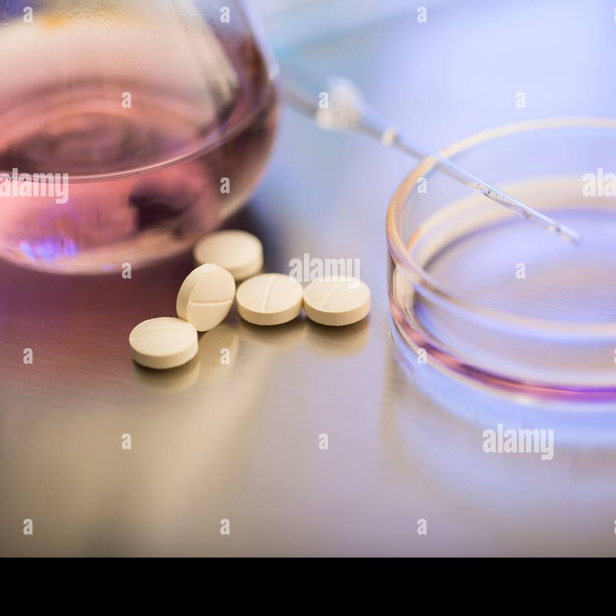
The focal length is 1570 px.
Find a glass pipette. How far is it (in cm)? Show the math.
Location: (378, 128)
Opposite edges: (281, 64), (580, 241)
Apparent span = √((580 − 281)² + (241 − 64)²) = 347 px
Physical span ≈ 6.0 cm
Depth = focal length × physical span / apparent span = 1570 × 6.0 / 347 = 27.1 cm
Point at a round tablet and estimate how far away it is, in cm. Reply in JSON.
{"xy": [163, 343], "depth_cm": 22.4}
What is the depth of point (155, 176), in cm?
22.7
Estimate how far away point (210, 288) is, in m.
0.231
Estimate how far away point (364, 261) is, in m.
0.245
